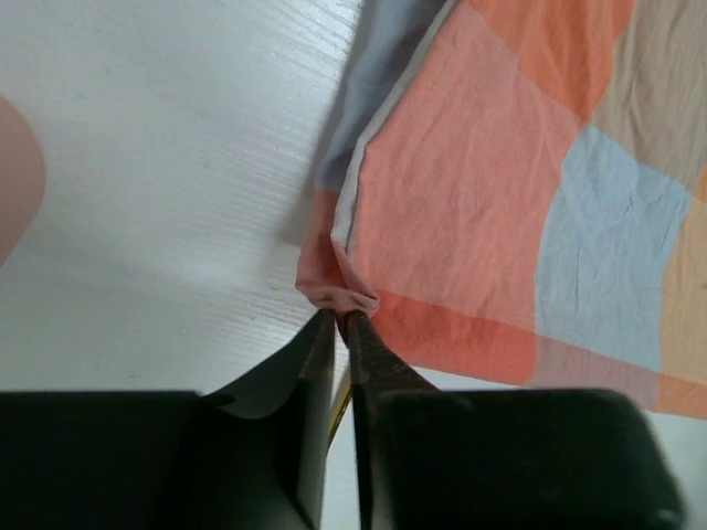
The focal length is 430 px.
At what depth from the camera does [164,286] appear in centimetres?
16.2

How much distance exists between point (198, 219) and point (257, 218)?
2.2 cm

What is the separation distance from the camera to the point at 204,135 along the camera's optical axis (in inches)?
5.88

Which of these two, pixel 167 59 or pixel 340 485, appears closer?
pixel 167 59

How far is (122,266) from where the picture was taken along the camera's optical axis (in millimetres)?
154

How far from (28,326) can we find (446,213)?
0.16 m

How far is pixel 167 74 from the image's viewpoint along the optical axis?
139 millimetres

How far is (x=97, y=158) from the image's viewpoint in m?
0.14

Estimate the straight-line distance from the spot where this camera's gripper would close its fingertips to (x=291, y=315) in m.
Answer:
0.04

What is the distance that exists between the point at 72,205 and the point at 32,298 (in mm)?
36

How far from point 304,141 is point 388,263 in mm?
57

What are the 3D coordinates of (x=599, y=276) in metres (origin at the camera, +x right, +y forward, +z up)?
(0.134, 0.238, -0.003)

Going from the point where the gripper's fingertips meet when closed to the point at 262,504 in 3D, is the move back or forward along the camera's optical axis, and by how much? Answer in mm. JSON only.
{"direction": "back", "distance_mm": 87}

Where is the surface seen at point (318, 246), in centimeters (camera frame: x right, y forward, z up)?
(-1.5, 16.8, 0.9)

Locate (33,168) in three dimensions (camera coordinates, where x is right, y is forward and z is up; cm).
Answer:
(-10.2, 13.5, 3.2)

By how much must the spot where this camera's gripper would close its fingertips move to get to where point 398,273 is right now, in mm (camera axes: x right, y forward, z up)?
(23, 30, 15)

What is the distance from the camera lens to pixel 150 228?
6.04 inches

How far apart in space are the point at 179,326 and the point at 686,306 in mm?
302

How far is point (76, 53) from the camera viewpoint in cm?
13.0

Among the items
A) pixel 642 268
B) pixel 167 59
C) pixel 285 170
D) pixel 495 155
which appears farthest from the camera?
pixel 642 268

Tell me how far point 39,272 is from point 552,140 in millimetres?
211

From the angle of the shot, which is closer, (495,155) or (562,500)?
(562,500)

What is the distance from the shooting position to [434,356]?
0.20 metres

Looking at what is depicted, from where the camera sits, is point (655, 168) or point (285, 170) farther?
point (655, 168)

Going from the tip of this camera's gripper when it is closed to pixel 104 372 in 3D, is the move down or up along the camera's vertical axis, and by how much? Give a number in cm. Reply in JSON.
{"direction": "down", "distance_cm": 2.3}

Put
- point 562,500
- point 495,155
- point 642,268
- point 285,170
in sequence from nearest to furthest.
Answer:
point 562,500, point 285,170, point 495,155, point 642,268

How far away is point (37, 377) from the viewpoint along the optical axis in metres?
0.16
